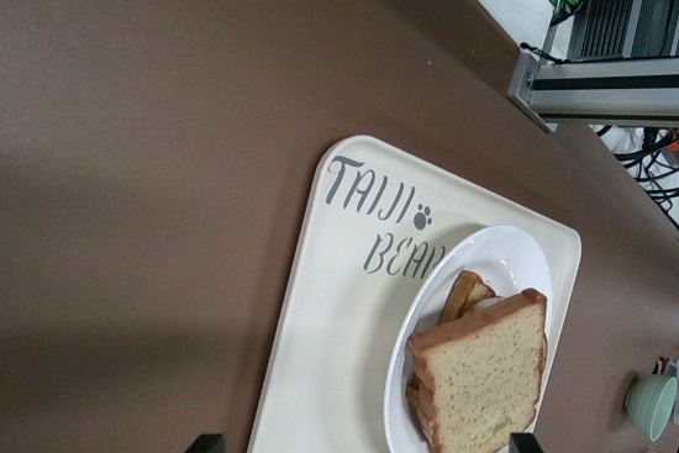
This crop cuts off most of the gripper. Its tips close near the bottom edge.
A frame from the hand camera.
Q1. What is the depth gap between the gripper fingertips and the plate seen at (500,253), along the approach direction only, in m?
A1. 0.25

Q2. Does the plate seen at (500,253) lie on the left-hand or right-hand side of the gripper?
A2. right

